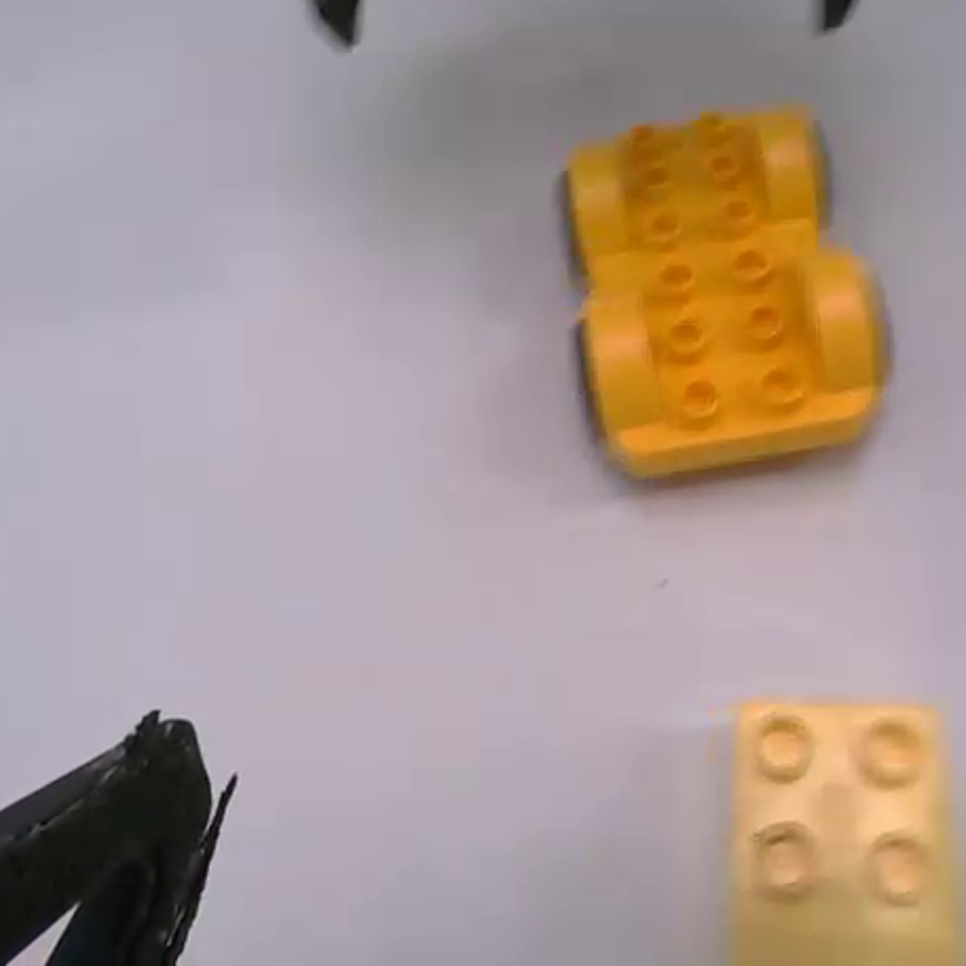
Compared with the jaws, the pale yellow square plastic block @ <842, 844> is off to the right.
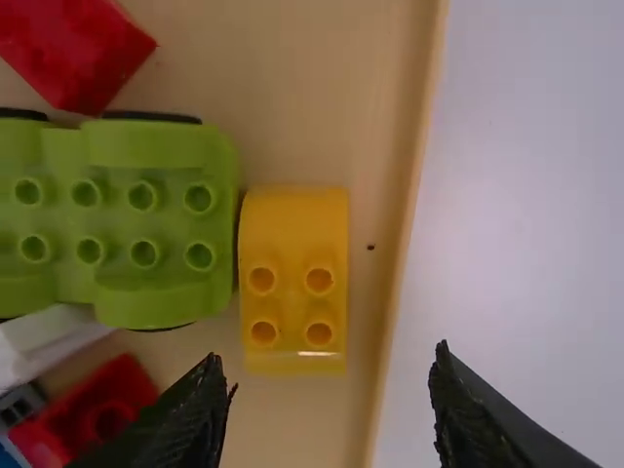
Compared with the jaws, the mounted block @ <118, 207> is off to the left.
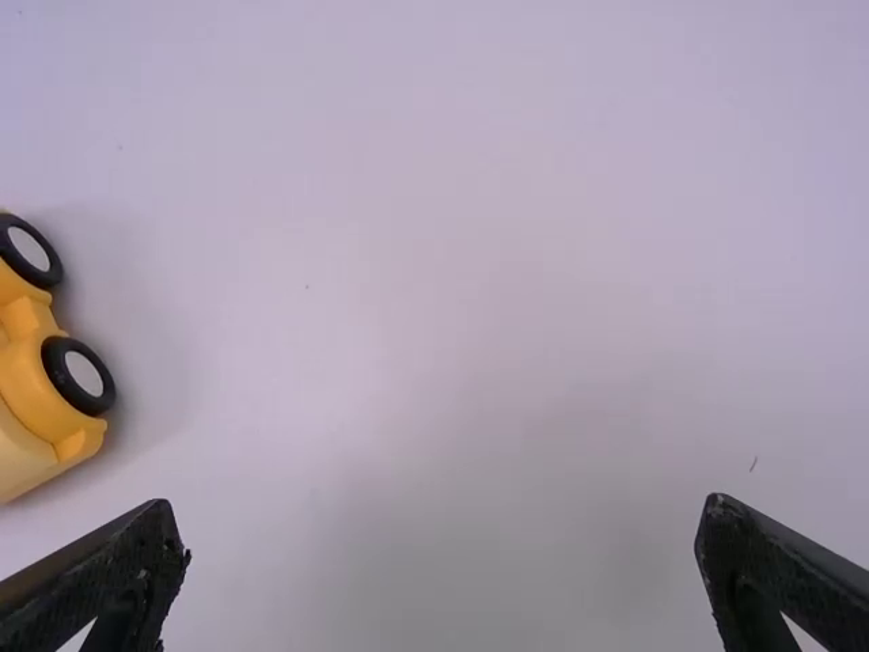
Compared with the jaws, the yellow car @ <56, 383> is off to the left.
